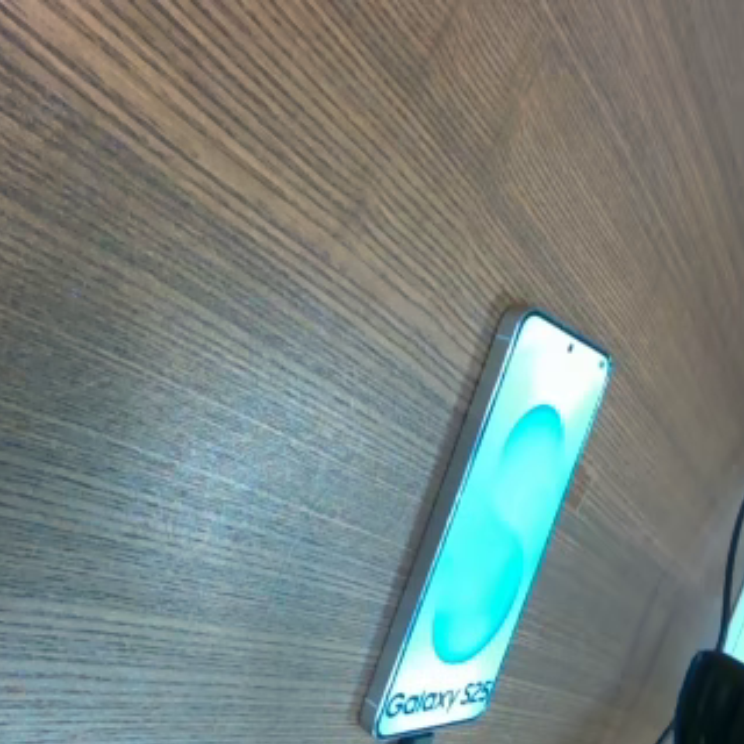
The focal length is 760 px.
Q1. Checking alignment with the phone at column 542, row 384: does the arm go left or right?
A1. Right

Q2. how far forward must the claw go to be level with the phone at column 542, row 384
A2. 15.7 centimetres

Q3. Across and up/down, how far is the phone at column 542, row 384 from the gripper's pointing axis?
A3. Right 7.2 centimetres, down 2.6 centimetres

